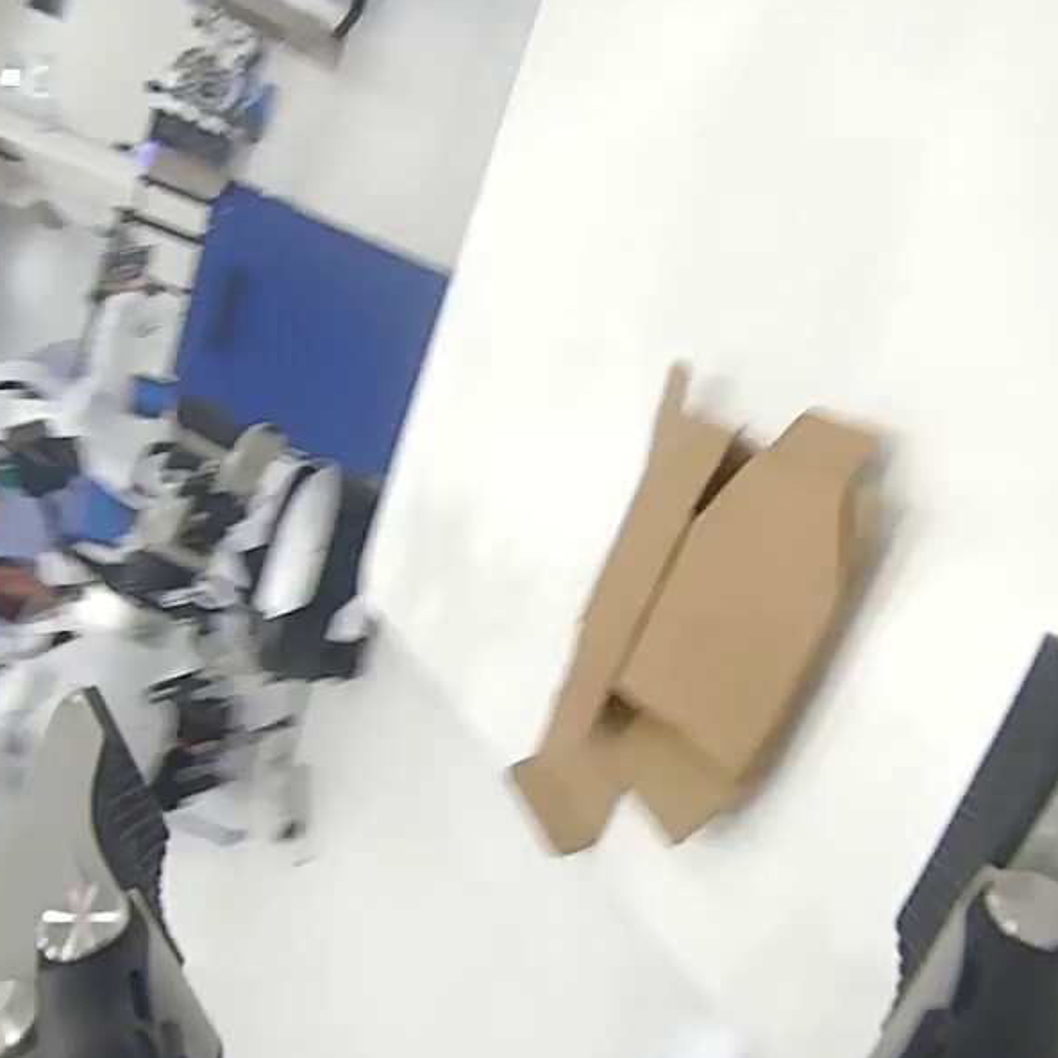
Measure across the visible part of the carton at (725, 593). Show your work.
Actual span ~ 16.9 cm
Endpoints: (639, 807), (795, 419)
Span in the image = sqrt((795 - 639)**2 + (807 - 419)**2) = 418 px
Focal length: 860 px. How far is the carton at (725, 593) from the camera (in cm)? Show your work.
Distance from the camera = focal length * actual span / span in the image = 860 * 16.9 / 418 = 34.8 cm
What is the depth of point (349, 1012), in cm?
228.4
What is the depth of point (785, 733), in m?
0.320
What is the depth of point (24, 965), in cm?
8.3
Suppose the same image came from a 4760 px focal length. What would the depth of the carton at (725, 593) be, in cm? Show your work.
Distance from the camera = focal length * actual span / span in the image = 4760 * 16.9 / 418 = 192.4 cm
